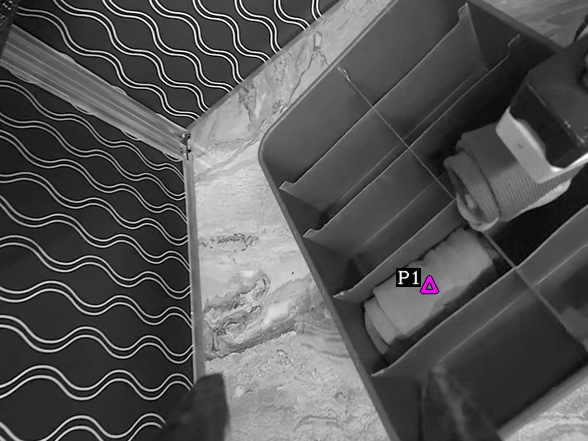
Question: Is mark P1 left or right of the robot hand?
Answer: right

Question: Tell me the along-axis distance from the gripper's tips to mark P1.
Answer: ~15.9 cm

